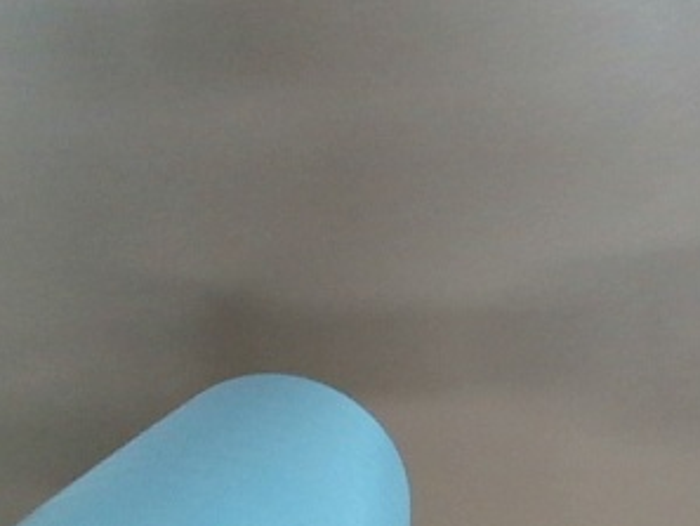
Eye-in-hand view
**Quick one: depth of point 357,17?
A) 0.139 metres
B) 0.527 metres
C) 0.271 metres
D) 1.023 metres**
C

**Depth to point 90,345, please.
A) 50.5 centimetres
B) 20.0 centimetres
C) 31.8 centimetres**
C

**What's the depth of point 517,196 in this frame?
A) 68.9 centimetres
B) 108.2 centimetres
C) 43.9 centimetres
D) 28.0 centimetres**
D

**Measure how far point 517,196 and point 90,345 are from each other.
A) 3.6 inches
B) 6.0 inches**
B

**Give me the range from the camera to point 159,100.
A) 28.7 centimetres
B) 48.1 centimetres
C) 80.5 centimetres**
A

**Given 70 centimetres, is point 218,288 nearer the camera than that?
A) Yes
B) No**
A

